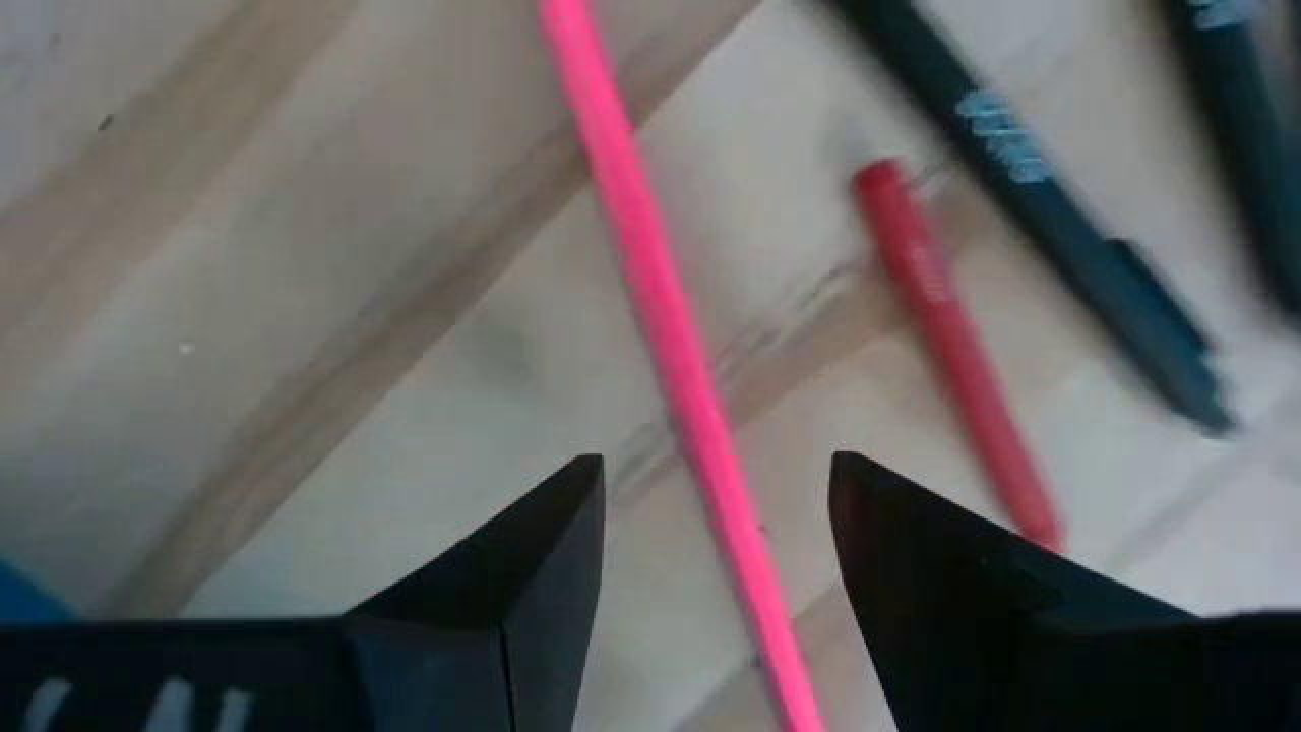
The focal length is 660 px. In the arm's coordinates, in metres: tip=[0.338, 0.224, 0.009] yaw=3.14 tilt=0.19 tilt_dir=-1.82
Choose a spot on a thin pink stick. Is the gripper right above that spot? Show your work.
Thin pink stick: pixel (657, 295)
Spot straight below the gripper: (714, 453)
Offset right in the image ≈ -0.011 m
Offset up in the image ≈ 0.030 m
Image right, in the arm's axes = (cos(yaw), sin(yaw)) = (cos(3.14), sin(3.14)) = (-1.000, 0.002)
Image up, in the arm's axes = (-sin(yaw), cos(yaw)) = (-0.002, -1.000)
Move = offset right × image right + offset up × image up = -0.011 × (-1.000, 0.002) + 0.030 × (-0.002, -1.000) = (0.011, -0.030) m
Target = tip + move = (0.338, 0.224) + (0.011, -0.030) = (0.349, 0.194) m
Distance to move = √(0.011² + (-0.030)²) = 0.032 m
Lined up (within 0.02 m)? 0.032 ≥ 0.02, so no
